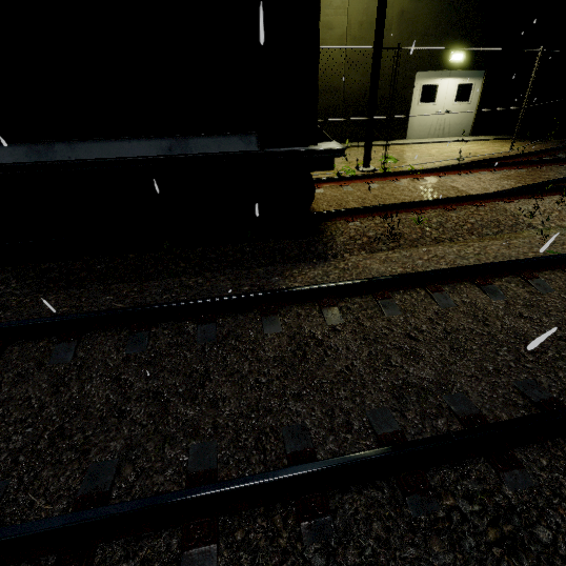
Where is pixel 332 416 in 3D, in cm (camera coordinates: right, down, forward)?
(43, 111, 289)

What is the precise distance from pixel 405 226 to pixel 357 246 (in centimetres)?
121

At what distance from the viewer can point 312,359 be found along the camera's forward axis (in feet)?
11.3

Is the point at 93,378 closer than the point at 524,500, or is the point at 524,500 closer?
the point at 524,500

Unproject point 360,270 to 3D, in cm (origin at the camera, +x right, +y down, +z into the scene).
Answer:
(114, -18, 485)

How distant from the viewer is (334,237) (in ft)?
19.0

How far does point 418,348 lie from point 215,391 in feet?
6.81

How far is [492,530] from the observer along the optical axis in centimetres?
219

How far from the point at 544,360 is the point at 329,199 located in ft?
16.5

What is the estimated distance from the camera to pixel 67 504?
241 centimetres

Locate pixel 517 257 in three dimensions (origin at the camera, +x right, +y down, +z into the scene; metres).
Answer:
(3.60, -0.40, 5.01)

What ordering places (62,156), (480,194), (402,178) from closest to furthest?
(62,156) < (480,194) < (402,178)

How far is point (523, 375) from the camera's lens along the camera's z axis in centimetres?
317

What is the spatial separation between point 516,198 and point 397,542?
24.1 feet

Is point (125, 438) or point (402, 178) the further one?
point (402, 178)

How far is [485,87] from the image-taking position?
12.8 meters

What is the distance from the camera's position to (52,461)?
2676mm

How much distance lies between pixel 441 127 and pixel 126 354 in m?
14.8

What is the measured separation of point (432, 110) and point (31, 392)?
15180 mm

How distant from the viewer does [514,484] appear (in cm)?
237

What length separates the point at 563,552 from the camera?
210cm

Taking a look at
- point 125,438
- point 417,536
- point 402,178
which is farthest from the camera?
point 402,178

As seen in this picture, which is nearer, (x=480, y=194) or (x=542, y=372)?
(x=542, y=372)
